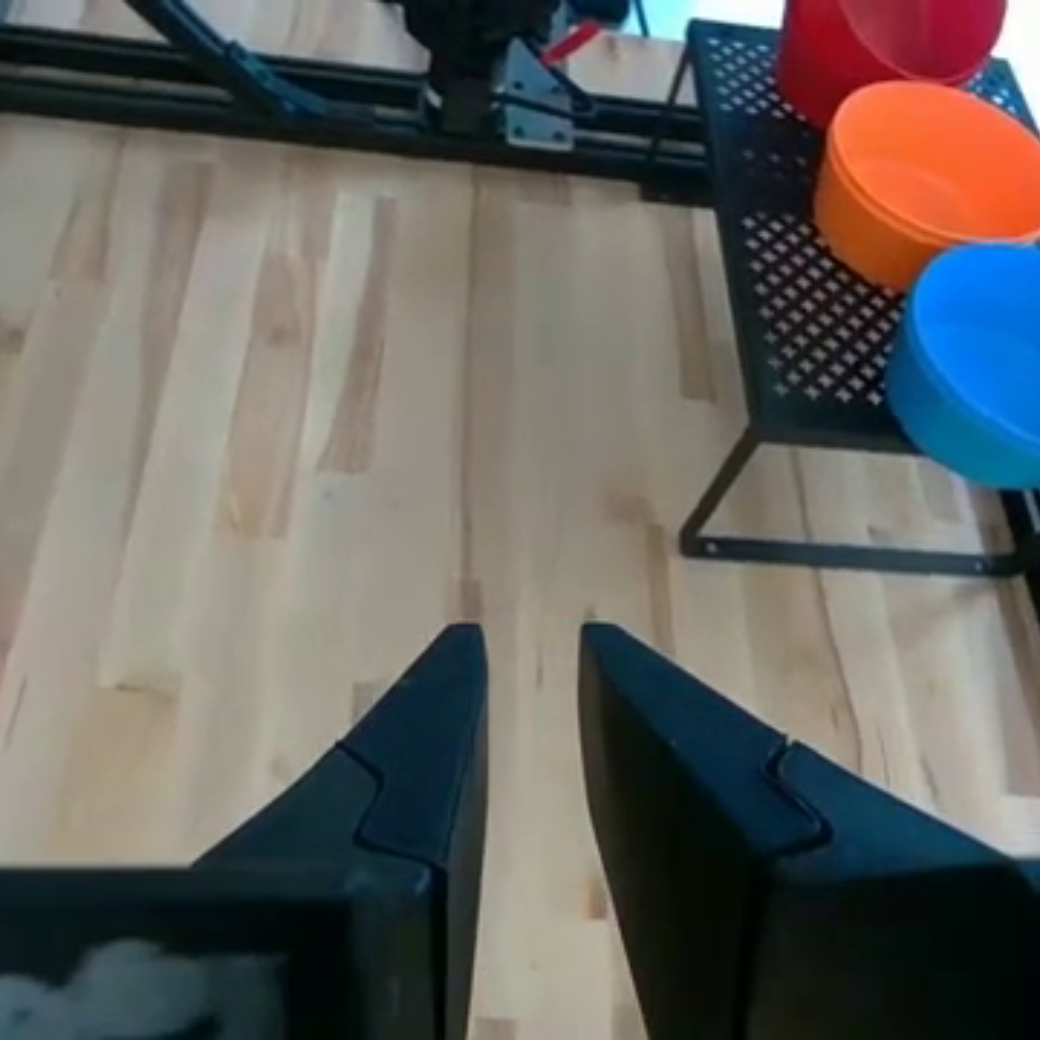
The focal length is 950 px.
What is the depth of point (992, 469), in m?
0.406
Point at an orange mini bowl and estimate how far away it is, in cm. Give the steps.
Location: (940, 174)
Opposite edges: (814, 215), (1030, 133)
Size in the image = sqrt((1030 - 814)^2 + (215 - 133)^2) = 231 px
Actual size ≈ 12.0 cm
Distance = focal length * actual size / size in the image = 950 * 12.0 / 231 = 49.4 cm
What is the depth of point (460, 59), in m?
0.642
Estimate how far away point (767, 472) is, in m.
0.595
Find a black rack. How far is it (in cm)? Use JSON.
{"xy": [810, 316], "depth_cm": 47.9}
